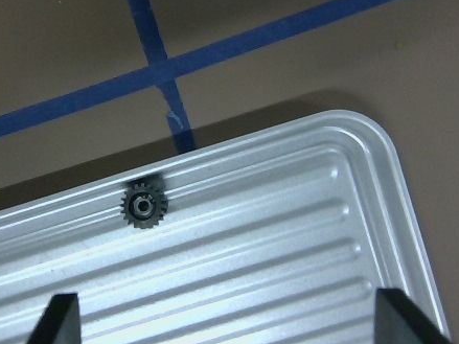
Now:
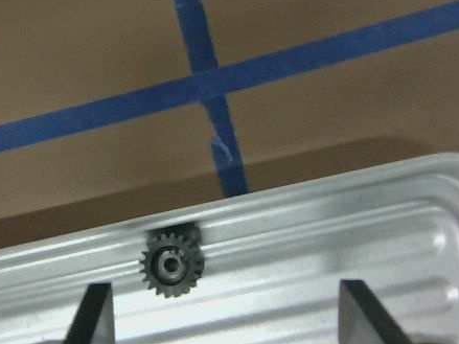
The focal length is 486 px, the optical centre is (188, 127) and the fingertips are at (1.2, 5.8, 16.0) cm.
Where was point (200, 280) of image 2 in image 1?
[165, 215]
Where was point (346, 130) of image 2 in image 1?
[264, 98]
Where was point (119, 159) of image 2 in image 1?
[98, 132]
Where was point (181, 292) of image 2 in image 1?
[152, 224]
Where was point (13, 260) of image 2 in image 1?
[23, 215]
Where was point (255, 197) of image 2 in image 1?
[200, 152]
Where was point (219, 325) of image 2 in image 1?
[181, 247]
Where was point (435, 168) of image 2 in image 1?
[326, 121]
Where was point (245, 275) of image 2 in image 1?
[198, 209]
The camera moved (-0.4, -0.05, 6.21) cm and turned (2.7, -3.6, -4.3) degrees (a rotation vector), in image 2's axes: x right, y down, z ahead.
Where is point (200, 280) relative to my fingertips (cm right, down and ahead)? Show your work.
Match in image 1: (165, 215)
Lens distortion: small
Without the rotation = (165, 215) rotated by (-2.7, 3.6, 4.3) degrees = (188, 238)
Shift in y = 238 - 280 = -42 px
Pixels from centre = 238 - 127 = 111 px
Depth = (focal length * move down - pixels from centre * move ahead) / shift = (486 * (-0.05) - 111 * 6.21) / (-42) = (-24.3 - 689.31) / (-42) = -713.61 / (-42) = 17.0 cm
Right of the camera = (x - centre x) * depth / focal length = (200 - 188) * 17.0 / 486 = 0.4 cm
Down from the camera = (y - centre y) * depth / focal length = (280 - 127) * 17.0 / 486 = 5.4 cm
From the fingertips = (right, down, depth) - fingertips = (0.4, 5.4, 17.0) - (1.2, 5.8, 16.0) = (-0.8, -0.4, 1.0) cm
Between the fingers? maybe
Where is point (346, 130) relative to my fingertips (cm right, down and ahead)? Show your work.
Match in image 1: (264, 98)
Lens distortion: small
Without the rotation = (264, 98) rotated by (-2.7, 3.6, 4.3) degrees = (297, 128)
Shift in x = 297 - 346 = -49 px
Pixels from centre = 297 - 188 = 109 px
Depth = (focal length * move right - pixels from centre * move ahead) / shift = (486 * (-0.4) - 109 * 6.21) / (-49) = (-194.4 - 676.89) / (-49) = -871.29 / (-49) = 17.8 cm
Right of the camera = (x - centre x) * depth / focal length = (346 - 188) * 17.8 / 486 = 5.8 cm
Down from the camera = (y - centre y) * depth / focal length = (130 - 127) * 17.8 / 486 = 0.1 cm
From the fingertips = (right, down, depth) - fingertips = (5.8, 0.1, 17.8) - (1.2, 5.8, 16.0) = (4.6, -5.7, 1.8) cm
Between the fingers? no
